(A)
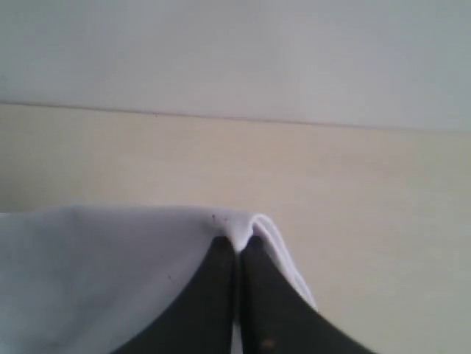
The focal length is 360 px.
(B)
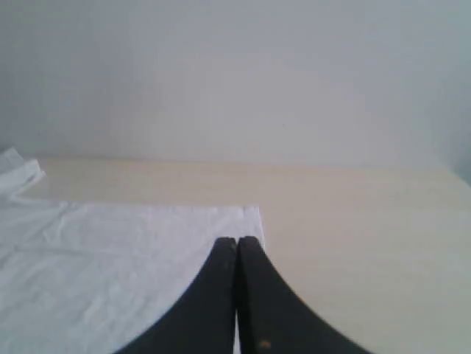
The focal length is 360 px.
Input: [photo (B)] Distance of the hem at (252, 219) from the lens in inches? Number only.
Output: 21.4
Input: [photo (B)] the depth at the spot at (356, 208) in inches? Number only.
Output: 23.2
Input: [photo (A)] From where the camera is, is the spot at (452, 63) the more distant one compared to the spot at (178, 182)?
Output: No.
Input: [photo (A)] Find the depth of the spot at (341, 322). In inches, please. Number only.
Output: 10.1
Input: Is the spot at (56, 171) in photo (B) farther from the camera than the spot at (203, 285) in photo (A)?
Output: Yes.
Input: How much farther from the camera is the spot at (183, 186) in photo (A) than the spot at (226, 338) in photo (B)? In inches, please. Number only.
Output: 10.6
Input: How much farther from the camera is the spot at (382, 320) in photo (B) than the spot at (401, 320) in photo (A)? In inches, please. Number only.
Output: 5.4
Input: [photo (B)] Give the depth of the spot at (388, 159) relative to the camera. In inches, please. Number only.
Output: 27.8
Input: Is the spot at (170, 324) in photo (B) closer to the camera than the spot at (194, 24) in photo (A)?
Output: Yes.
